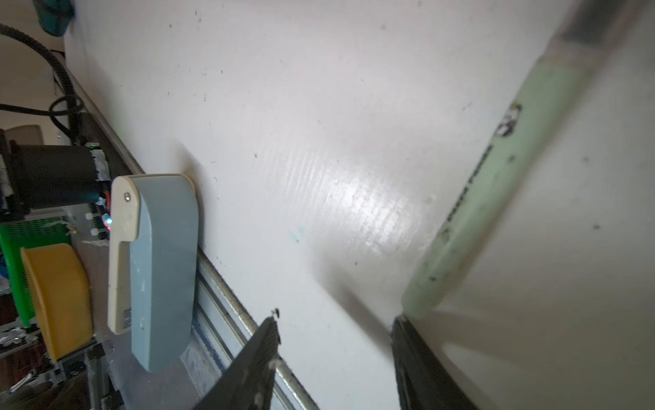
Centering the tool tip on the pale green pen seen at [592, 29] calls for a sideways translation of 6.3 cm right.
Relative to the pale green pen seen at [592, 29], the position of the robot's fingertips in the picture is lower.
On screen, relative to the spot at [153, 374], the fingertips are higher.
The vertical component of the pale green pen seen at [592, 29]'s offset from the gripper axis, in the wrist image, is 9.7 cm up.
